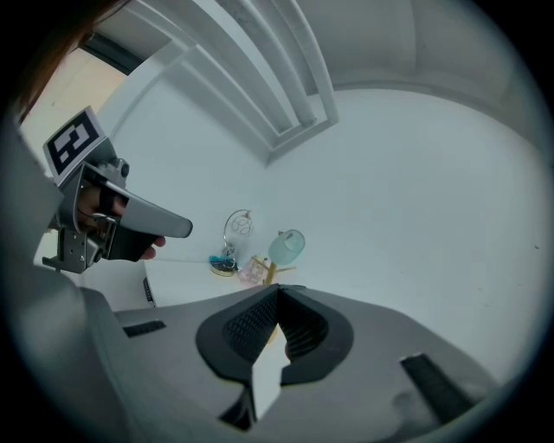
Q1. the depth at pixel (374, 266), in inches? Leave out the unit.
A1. 20.4

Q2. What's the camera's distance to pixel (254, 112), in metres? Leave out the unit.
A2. 0.826

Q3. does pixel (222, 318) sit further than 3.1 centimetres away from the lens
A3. yes

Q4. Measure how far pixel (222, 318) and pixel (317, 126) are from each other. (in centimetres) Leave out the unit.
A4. 119.3

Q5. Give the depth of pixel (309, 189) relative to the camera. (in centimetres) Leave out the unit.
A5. 79.2

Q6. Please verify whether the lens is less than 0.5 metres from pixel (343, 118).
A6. no

